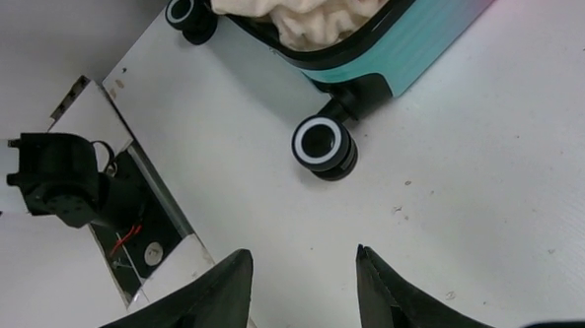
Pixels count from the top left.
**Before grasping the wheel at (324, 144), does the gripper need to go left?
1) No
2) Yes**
1

